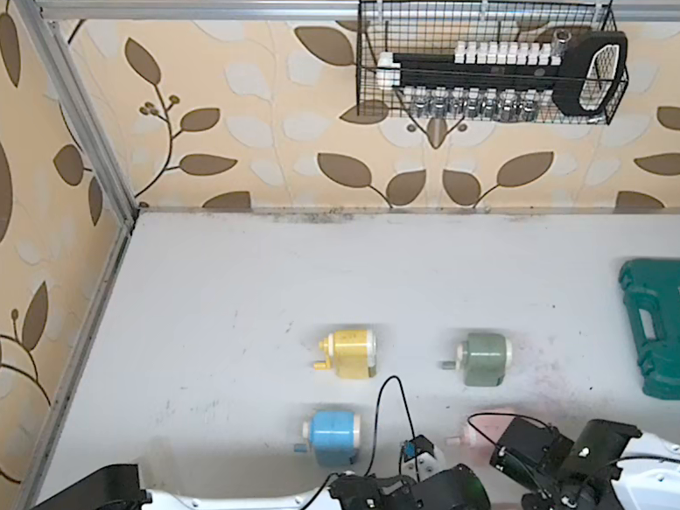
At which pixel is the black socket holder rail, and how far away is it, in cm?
(585, 68), 84.7 cm
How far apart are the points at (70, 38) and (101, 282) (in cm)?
42.4
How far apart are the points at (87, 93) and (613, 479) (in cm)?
99.3
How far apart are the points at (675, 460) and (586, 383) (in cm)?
44.9
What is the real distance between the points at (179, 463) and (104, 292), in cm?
41.1
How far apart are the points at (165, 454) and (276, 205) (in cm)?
52.5
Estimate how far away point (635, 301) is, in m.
1.055
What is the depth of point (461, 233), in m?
1.218
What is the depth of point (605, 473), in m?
0.580
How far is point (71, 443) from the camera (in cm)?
95.5
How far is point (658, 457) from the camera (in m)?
0.565
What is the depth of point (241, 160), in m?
1.175
